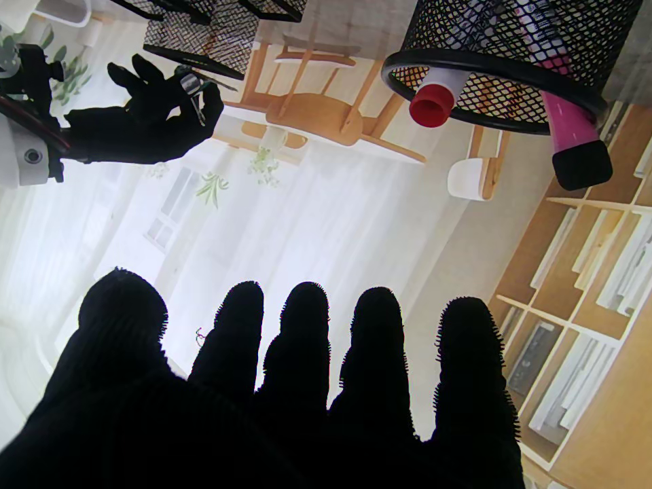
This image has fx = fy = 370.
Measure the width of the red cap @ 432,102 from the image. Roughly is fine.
14 millimeters.

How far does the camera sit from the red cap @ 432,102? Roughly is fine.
130 millimeters.

